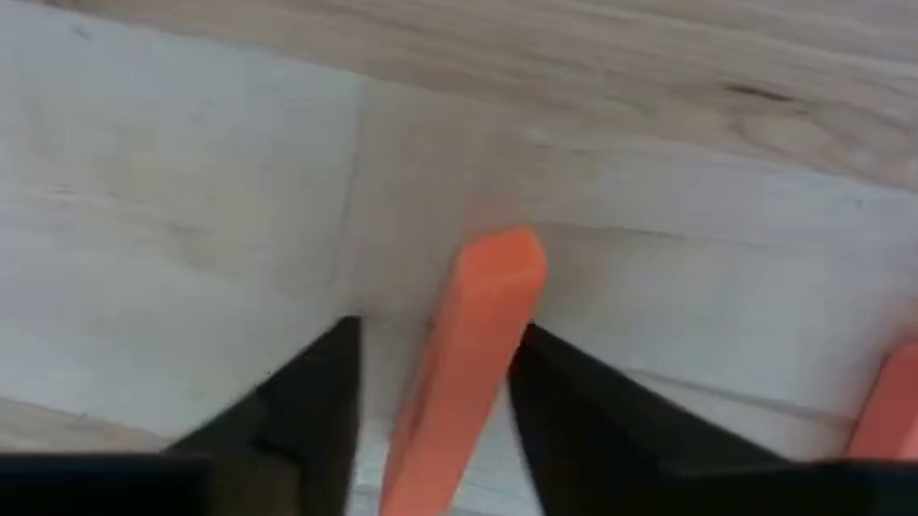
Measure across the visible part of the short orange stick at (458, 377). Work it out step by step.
Actual size: about 1.4 cm
Edge pixels: (420, 363), (496, 392)
Apparent size = sqrt((496 - 420)^2 + (392 - 363)^2) = 81 px
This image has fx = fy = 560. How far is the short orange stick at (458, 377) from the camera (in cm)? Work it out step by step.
Depth = focal length * actual size / apparent size = 560 * 1.4 / 81 = 9.7 cm
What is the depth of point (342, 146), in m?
0.100
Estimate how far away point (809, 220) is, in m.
0.095
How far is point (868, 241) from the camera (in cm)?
9.5
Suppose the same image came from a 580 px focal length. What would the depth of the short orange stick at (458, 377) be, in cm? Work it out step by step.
Depth = focal length * actual size / apparent size = 580 * 1.4 / 81 = 10.0 cm
